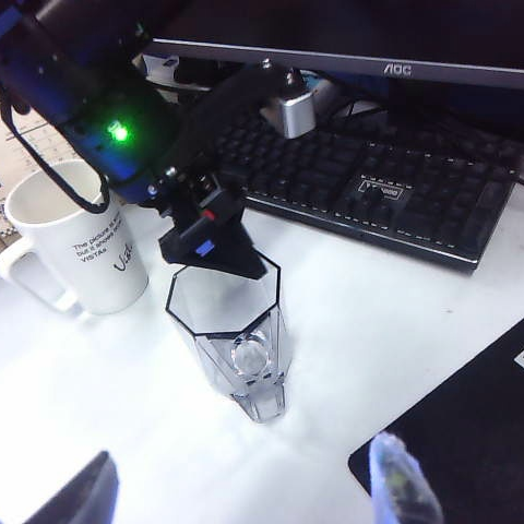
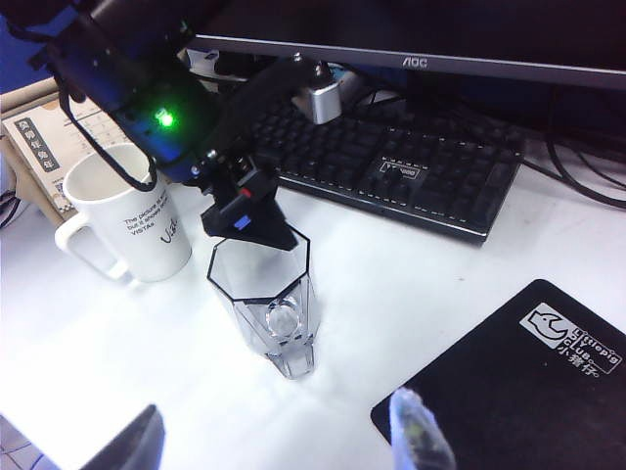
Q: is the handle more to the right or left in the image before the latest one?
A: Left
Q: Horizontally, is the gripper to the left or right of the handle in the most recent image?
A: Right
